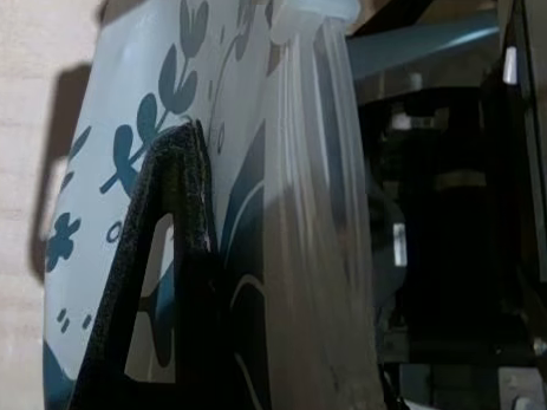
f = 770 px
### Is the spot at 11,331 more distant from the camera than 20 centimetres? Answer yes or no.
yes

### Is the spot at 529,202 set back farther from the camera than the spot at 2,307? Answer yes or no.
yes

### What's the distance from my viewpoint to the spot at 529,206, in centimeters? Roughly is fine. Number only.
46

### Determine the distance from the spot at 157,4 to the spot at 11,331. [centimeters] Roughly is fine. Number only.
14

